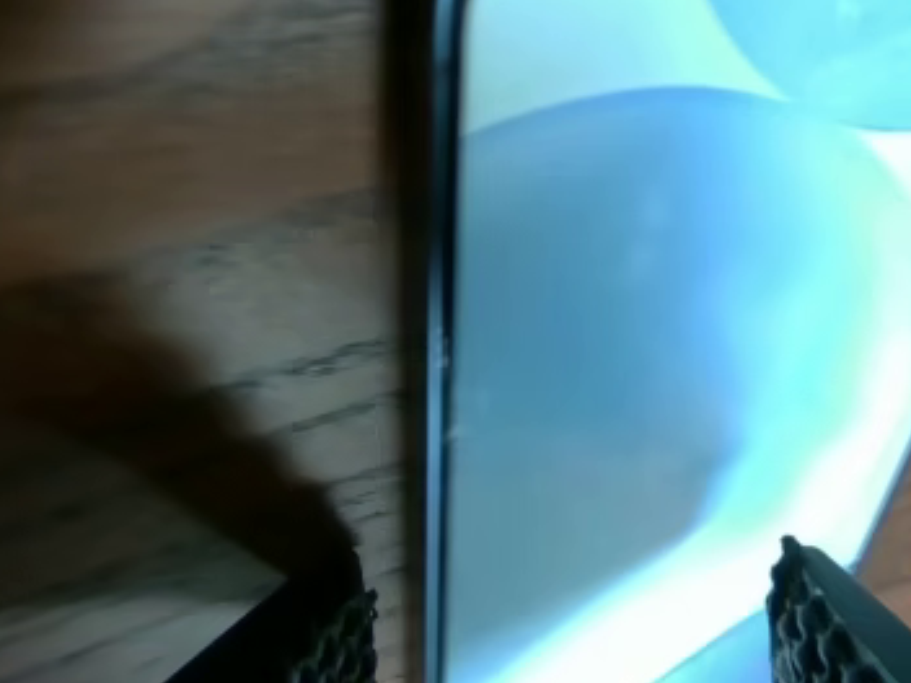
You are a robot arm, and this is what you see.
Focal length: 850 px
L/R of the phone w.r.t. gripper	right
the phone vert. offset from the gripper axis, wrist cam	6 cm up
